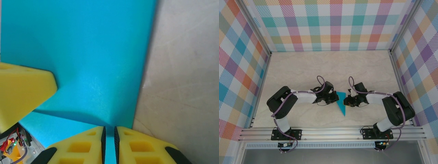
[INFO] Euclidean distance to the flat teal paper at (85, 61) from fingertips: 2.0 in
